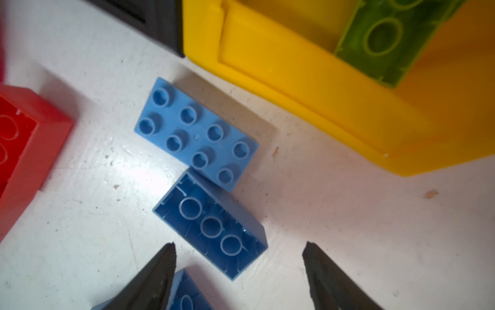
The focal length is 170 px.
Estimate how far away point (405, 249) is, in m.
0.125
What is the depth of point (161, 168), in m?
0.118
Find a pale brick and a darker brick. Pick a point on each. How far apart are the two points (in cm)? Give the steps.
Pale brick: pixel (196, 134), depth ≈ 9.5 cm
Darker brick: pixel (211, 228), depth ≈ 10.7 cm
Offset across the image ≈ 5.3 cm
Depth offset = 10.7 - 9.5 = 1.2 cm
Straight-line distance = √(offset across the image² + depth offset²) = √(5.3² + 1.2²) = 5.4 cm
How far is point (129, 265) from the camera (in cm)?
13.2
